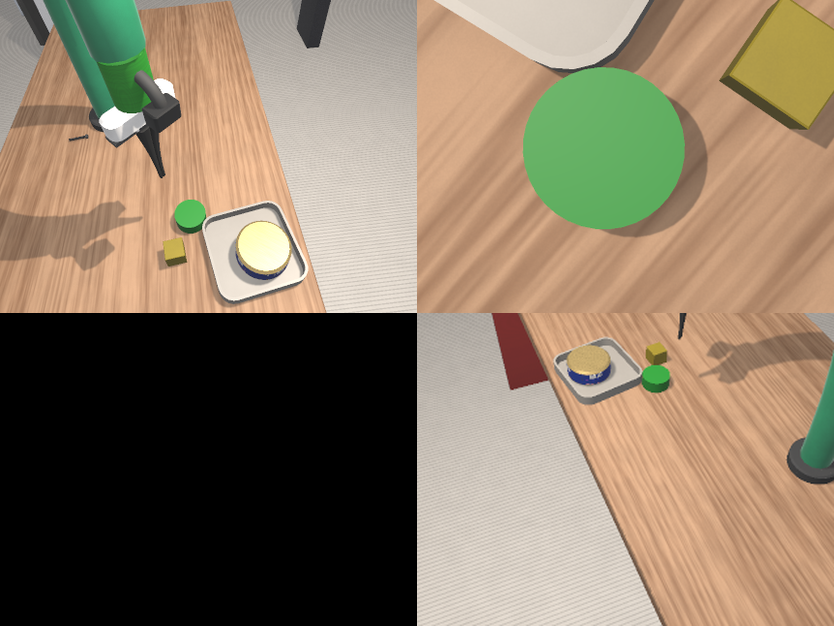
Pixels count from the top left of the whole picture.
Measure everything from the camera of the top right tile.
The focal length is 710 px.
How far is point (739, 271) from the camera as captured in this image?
10.24 inches

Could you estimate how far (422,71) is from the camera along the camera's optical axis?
259 millimetres

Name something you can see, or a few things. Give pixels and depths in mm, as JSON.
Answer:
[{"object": "block", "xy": [791, 64], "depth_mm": 226}, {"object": "cap", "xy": [603, 148], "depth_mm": 235}]

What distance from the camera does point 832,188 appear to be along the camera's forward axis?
25.8 cm

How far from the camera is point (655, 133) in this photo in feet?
0.77

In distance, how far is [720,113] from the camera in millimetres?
258

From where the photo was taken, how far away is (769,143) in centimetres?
25.8

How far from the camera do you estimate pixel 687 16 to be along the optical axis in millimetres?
256

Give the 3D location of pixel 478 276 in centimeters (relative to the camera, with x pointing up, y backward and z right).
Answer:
(-4.4, -26.2, -5.4)

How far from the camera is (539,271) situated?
0.858 feet

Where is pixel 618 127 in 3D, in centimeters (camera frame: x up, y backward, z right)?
(0.9, -23.5, -0.2)
